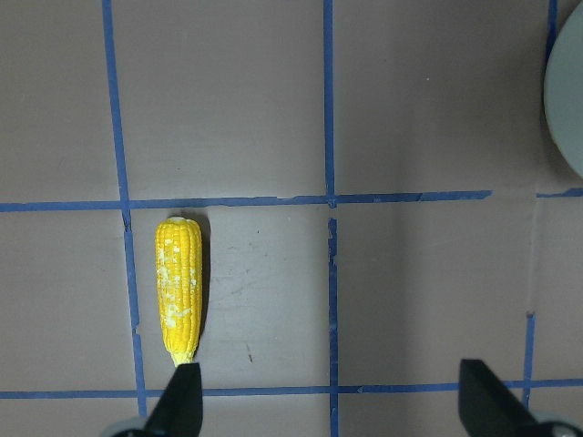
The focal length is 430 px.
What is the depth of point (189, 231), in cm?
41.5
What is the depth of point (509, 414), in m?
0.106
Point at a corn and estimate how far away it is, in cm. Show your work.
Pixel: (178, 245)
Opposite edges: (158, 292), (201, 290)
Span in pixels = √((201 − 158)² + (292 − 290)²) = 43 px
Actual span ≈ 4.1 cm
Distance from the camera = focal length × actual span ÷ span in pixels = 430 × 4.1 ÷ 43 = 41.0 cm
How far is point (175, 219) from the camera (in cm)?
42.2
